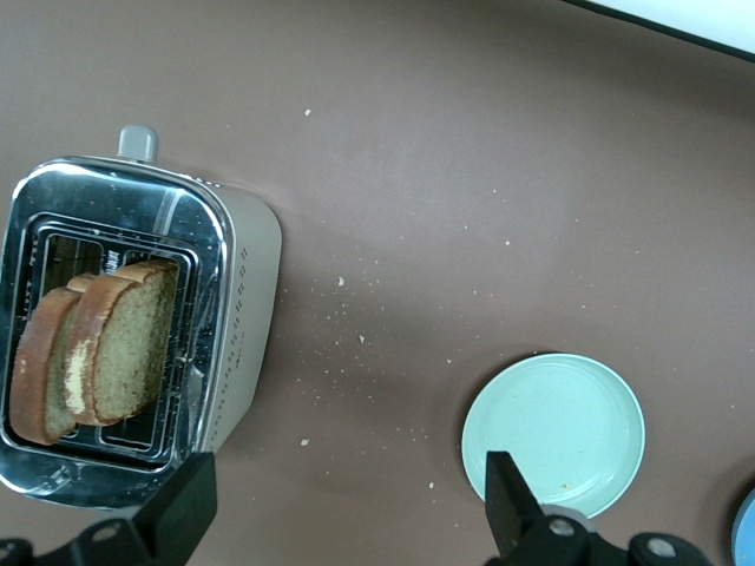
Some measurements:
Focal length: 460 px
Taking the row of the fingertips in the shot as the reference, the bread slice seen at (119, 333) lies above it.
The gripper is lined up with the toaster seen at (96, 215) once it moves 17.7 centimetres left and 9.8 centimetres up.
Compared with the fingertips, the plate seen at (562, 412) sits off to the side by 21.0 centimetres right.
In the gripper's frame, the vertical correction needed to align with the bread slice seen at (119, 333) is 2.4 centimetres up.
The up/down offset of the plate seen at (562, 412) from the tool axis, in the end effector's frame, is 10.5 centimetres down.
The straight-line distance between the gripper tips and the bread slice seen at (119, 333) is 19.6 centimetres.
